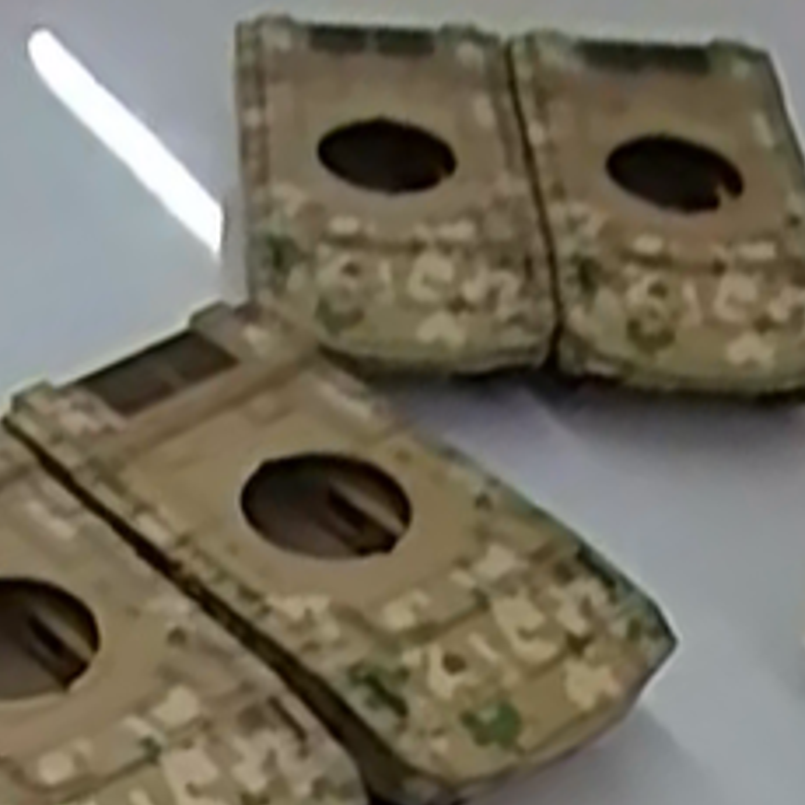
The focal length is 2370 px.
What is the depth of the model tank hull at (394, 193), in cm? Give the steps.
Endpoints: (392, 25), (392, 372)
Real span ≈ 6.1 cm
Span in the image = 372 - 25 = 347 px
Depth = focal length · real span / span in the image = 2370 · 6.1 / 347 = 41.7 cm
